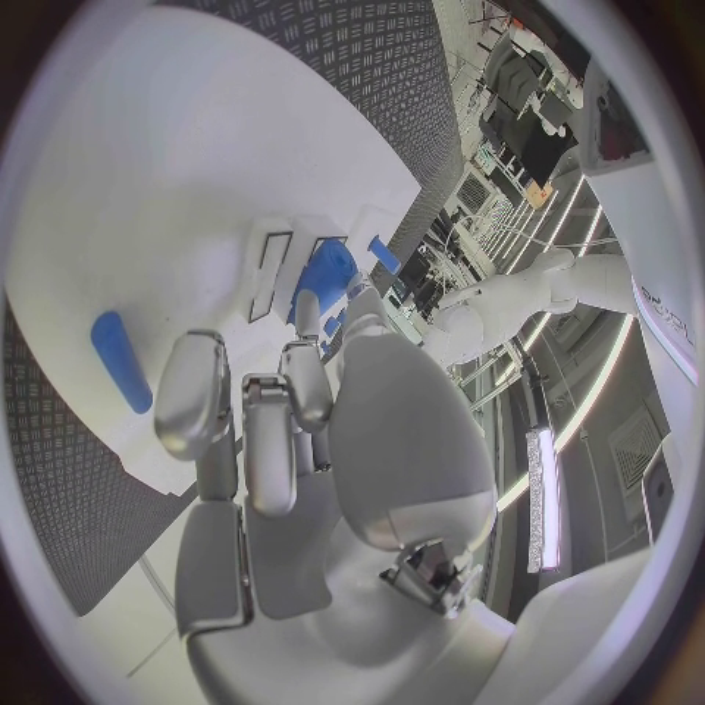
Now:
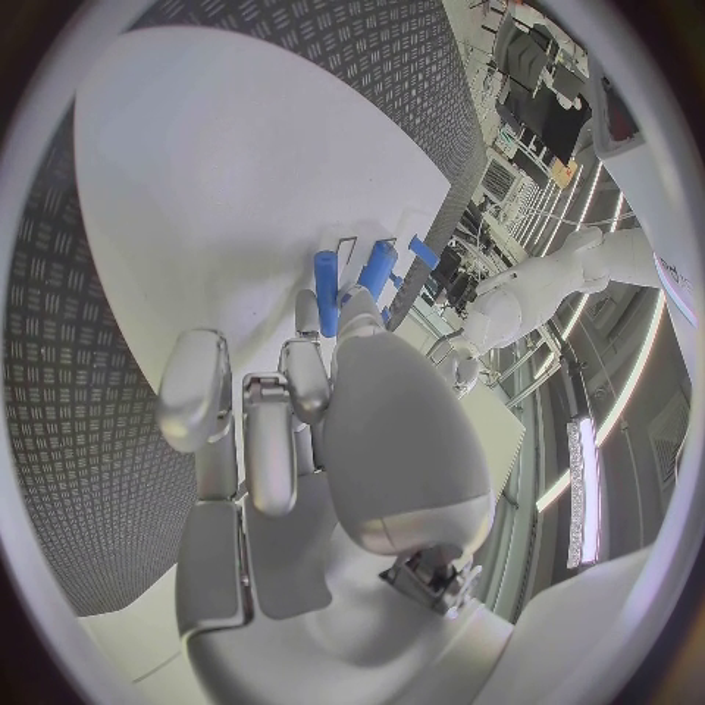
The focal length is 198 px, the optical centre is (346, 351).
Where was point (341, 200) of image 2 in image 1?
[275, 187]
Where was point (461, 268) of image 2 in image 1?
[429, 274]
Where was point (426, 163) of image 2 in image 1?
[392, 158]
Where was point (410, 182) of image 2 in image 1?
[371, 176]
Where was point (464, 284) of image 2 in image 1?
[431, 290]
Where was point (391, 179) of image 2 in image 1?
[345, 169]
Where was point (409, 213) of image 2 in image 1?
[368, 211]
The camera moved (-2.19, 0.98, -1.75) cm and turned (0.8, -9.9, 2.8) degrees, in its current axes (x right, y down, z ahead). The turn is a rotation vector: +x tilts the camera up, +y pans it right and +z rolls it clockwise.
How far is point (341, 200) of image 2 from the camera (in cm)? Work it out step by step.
Same point in image 1: (275, 187)
Lens distortion: too large to triangulate
Depth by eye ~ 11.0 cm
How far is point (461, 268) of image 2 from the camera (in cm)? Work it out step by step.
Same point in image 1: (429, 274)
Lens distortion: too large to triangulate
Depth by eye ~ 160.3 cm
